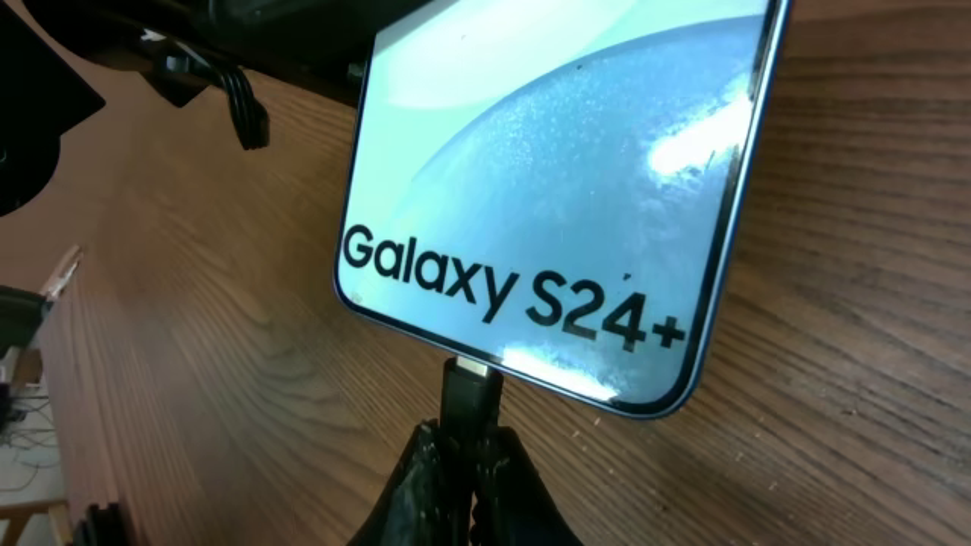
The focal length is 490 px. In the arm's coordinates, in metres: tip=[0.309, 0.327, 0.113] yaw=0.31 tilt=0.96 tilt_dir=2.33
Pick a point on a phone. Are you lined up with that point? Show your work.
Phone: at (562, 112)
Where the gripper would land, going straight down: (480, 451)
Offset right in the picture: about 0.031 m
Offset up in the picture: about 0.049 m
Picture right, in the arm's axes = (cos(yaw), sin(yaw)) = (cos(0.31), sin(0.31)) = (0.952, 0.305)
Picture up, in the arm's axes = (-sin(yaw), cos(yaw)) = (-0.305, 0.952)
Move = offset right * picture right + offset up * picture up = 0.031 * (0.952, 0.305) + 0.049 * (-0.305, 0.952) = (0.015, 0.056) m
New position = tip + move = (0.309, 0.327) + (0.015, 0.056) = (0.324, 0.383) m
Distance to move = sqrt(0.015^2 + 0.056^2) = 0.058 m
Lined up (within 0.02 m)? 0.058 >= 0.02, so no
